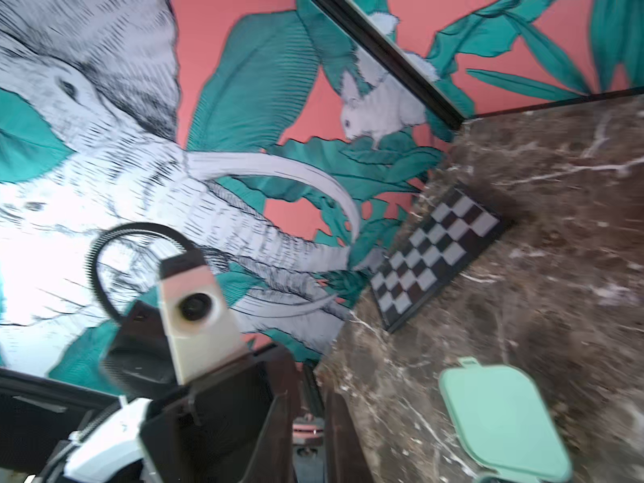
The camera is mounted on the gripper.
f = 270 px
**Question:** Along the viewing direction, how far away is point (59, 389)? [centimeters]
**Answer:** 60.4 centimeters

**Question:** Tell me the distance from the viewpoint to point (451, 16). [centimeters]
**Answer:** 47.2 centimeters

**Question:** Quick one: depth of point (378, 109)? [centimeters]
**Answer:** 66.3 centimeters

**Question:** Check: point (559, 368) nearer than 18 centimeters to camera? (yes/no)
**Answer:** no

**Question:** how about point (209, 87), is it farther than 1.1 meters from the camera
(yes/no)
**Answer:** no

